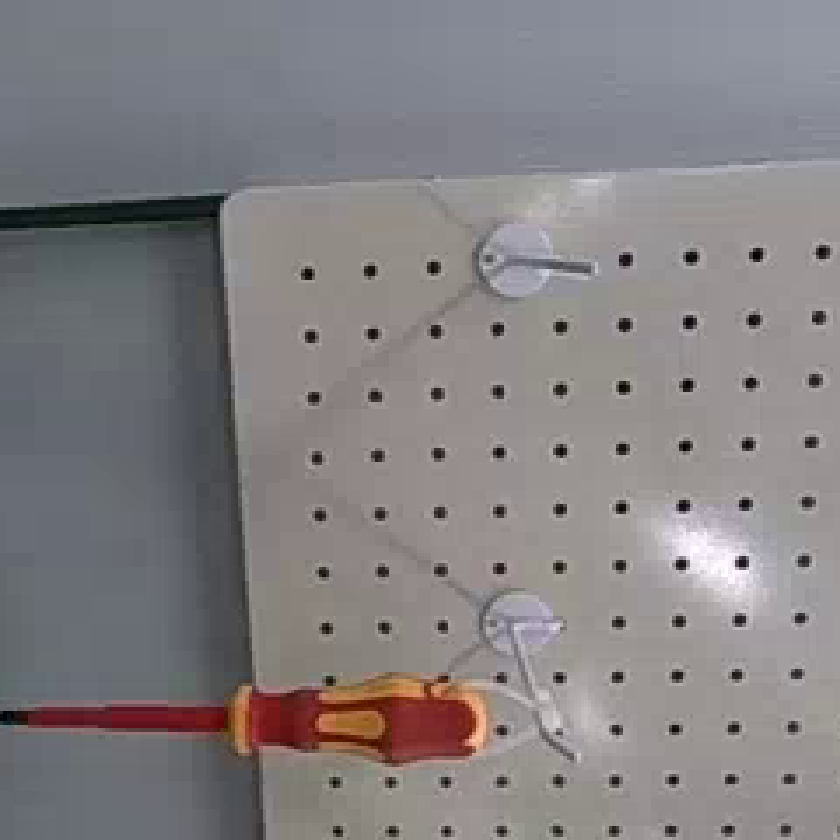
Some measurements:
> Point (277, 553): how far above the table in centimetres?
Its height is 2.9 cm.
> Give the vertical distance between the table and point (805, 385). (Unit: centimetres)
It's 2.8 cm up.
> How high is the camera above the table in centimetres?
It's 38.4 cm up.
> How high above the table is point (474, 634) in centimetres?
Its height is 3.0 cm.
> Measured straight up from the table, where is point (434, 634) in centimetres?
It's 3.0 cm up.
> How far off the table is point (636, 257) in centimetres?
Its height is 2.7 cm.
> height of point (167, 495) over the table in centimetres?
Its height is 0.0 cm.
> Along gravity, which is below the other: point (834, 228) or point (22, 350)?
It's point (22, 350).
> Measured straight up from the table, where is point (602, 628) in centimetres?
Its height is 3.0 cm.
